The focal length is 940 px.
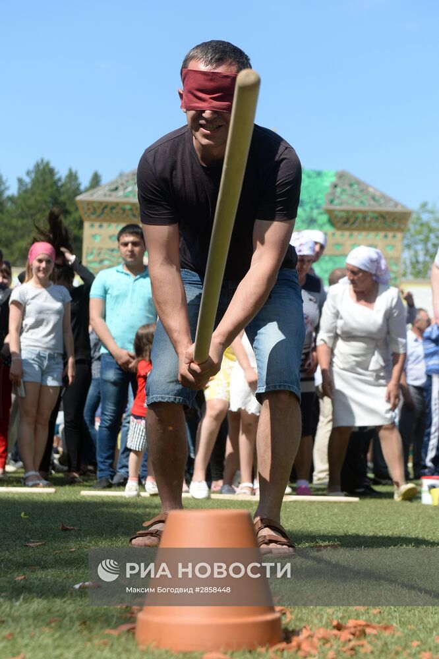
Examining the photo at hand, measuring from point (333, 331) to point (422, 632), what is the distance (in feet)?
18.4

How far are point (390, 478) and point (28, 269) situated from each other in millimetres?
5267

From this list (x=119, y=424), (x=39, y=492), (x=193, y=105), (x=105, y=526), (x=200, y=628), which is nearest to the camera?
(x=200, y=628)

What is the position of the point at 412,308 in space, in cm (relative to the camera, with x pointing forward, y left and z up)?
(1338, -274, 29)

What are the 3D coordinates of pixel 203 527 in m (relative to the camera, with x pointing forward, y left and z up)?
(2.16, 0.04, -0.45)

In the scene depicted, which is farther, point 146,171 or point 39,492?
point 39,492

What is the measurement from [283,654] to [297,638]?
0.12 metres

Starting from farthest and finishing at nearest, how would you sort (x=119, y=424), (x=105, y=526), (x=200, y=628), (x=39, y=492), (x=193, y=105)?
(x=119, y=424), (x=39, y=492), (x=105, y=526), (x=193, y=105), (x=200, y=628)

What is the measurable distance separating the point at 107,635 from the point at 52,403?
5.87m

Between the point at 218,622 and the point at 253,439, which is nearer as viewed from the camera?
the point at 218,622

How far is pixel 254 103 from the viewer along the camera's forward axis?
2.21 m

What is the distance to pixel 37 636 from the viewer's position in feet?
6.88

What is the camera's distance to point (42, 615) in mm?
2311

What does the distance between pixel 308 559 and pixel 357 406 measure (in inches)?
176

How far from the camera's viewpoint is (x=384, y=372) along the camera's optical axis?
7973 millimetres

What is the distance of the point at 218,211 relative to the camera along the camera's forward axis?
2461mm

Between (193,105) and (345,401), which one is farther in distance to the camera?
(345,401)

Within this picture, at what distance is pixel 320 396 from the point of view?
8.64m

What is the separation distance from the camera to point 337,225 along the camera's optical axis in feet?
80.2

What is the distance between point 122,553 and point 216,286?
1.10m

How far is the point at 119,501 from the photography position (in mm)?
6219

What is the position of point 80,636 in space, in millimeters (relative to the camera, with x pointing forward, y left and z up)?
(2113, 311, -688)

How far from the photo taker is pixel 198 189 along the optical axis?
12.1ft
